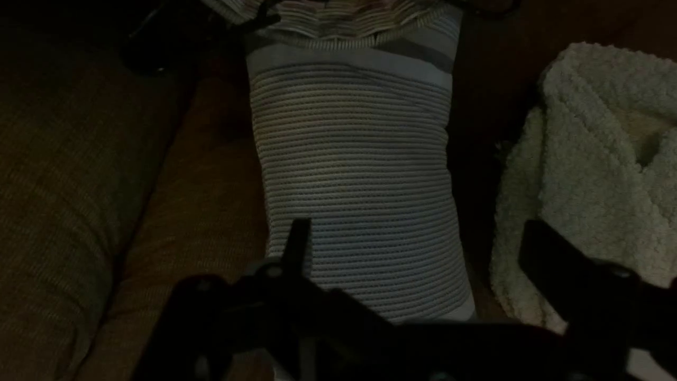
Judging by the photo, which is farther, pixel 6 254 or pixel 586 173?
pixel 586 173

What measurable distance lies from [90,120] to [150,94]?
0.090 m

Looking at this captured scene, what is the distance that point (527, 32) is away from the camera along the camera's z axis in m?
0.647

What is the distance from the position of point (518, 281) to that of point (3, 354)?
0.665 metres

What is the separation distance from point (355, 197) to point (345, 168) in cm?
3.6

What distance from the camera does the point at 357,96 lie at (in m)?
0.465

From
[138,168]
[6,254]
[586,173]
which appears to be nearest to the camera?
[6,254]

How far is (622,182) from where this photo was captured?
1.868 ft

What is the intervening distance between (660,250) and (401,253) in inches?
15.62

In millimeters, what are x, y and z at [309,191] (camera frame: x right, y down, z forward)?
(-38, -1, 438)

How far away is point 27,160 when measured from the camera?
1.190ft

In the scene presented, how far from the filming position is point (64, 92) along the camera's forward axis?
15.85 inches

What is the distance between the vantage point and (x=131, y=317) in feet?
1.294

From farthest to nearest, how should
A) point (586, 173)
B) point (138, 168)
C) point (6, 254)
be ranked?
1. point (586, 173)
2. point (138, 168)
3. point (6, 254)

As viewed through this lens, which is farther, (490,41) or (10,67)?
(490,41)

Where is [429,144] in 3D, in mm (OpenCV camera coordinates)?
(118, -65, 527)

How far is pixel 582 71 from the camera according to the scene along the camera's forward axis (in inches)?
26.36

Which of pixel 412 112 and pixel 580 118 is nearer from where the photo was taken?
pixel 412 112

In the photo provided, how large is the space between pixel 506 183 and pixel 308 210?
1.407ft

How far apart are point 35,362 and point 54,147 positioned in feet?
0.647

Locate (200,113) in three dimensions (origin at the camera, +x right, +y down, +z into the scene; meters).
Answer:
(-0.199, -0.111, 0.544)

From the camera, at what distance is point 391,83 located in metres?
0.488

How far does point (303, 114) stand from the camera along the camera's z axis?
1.480 ft
